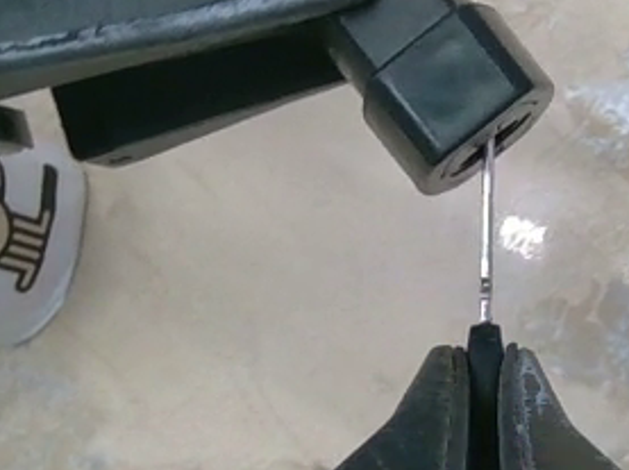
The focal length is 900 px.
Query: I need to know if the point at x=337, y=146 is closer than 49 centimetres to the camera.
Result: Yes.
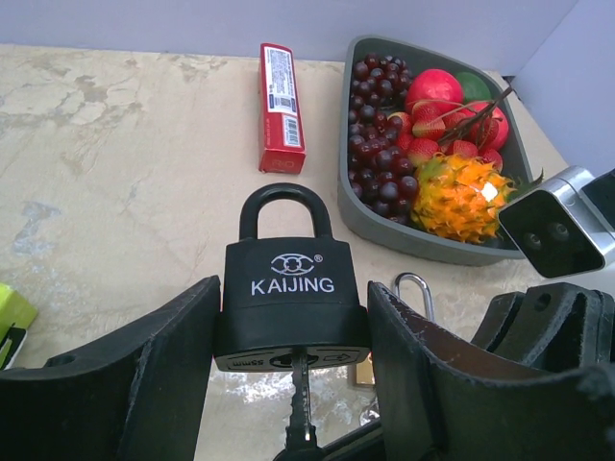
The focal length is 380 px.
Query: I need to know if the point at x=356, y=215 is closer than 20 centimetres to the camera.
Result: No.
